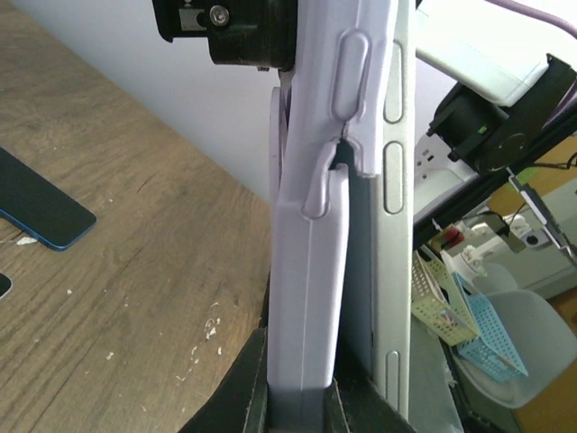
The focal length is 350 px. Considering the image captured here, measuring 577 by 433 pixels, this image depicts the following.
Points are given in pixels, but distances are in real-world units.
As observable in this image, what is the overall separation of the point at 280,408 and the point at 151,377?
35.0 cm

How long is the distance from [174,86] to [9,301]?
1.777 feet

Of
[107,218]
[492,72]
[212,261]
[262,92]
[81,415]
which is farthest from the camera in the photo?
[262,92]

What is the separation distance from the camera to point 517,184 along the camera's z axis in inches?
28.13

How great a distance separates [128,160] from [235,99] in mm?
274

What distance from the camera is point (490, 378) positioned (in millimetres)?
990

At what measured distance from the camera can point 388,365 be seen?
6.3 centimetres

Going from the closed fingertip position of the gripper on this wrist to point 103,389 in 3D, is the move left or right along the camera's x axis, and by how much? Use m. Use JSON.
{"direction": "left", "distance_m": 0.173}

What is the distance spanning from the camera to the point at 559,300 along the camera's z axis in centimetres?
322.4

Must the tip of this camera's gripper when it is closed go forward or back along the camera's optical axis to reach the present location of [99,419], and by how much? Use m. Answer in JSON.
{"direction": "forward", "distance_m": 0.206}

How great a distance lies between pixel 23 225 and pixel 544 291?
3.951m

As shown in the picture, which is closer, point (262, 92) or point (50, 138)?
point (50, 138)

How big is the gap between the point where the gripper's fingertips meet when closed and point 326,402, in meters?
0.031

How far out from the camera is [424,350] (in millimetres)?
820

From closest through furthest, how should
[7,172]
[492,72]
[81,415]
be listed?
[81,415] → [492,72] → [7,172]

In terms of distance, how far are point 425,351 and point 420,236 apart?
0.268 meters

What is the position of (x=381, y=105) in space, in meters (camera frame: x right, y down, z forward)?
(0.014, -0.017, 0.054)

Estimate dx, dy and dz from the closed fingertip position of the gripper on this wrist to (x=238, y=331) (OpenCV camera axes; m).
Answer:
(-0.073, 0.117, 0.382)

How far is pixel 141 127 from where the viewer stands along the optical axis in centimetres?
64.2

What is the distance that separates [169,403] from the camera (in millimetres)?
351

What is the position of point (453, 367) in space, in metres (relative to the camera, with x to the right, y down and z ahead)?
(0.403, 0.368, 0.872)

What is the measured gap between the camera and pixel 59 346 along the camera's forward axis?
1.040 ft

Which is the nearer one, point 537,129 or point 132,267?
point 537,129

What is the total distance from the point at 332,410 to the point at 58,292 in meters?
0.376

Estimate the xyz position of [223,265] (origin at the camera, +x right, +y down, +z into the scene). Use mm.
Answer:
(-106, 71, 545)

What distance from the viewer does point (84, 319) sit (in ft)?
1.143

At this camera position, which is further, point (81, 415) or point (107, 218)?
point (107, 218)
